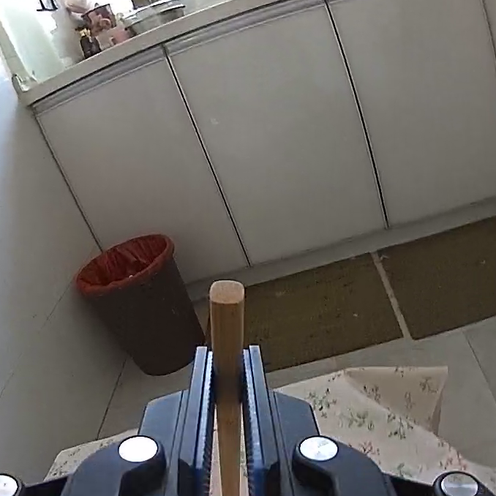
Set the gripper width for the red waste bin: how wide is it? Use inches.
8.6

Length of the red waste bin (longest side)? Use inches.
14.3

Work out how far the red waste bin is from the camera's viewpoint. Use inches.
39.1

